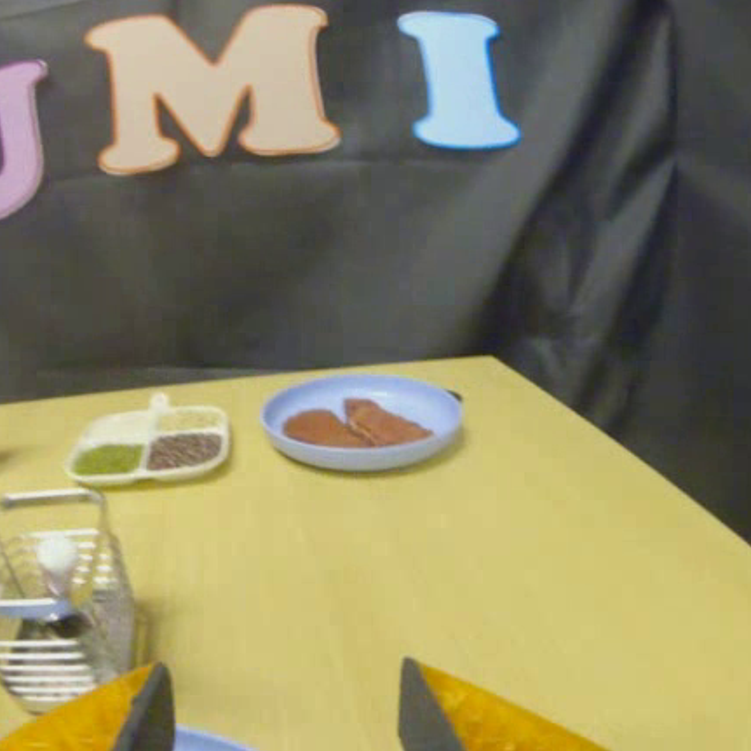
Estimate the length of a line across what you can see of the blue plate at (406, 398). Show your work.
Physical span ≈ 19.2 cm
Edge pixels: (263, 423), (460, 423)
Apparent span = 460 − 263 = 197 px
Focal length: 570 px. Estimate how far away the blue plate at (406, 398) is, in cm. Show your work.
Depth = focal length × physical span / apparent span = 570 × 19.2 / 197 = 55.6 cm
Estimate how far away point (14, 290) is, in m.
0.763
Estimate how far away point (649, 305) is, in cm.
82.8
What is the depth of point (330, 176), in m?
0.722
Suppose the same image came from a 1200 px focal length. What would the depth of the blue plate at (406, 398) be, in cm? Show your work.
Depth = focal length × physical span / apparent span = 1200 × 19.2 / 197 = 117.0 cm
